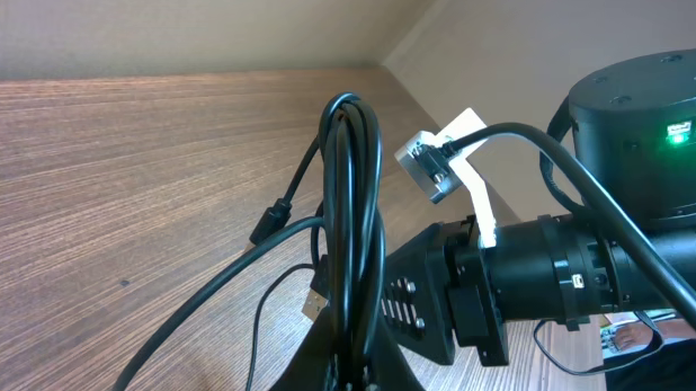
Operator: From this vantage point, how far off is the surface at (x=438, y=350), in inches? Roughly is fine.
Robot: 8 inches
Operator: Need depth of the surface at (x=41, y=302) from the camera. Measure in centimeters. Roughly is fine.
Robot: 24 centimeters
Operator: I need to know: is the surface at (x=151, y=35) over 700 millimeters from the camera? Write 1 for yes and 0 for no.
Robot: 0
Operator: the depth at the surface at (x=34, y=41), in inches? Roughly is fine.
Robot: 13 inches
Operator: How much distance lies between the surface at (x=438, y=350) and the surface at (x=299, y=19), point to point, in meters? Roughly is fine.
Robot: 0.51 meters
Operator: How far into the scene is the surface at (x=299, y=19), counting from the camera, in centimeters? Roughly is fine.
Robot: 55 centimeters
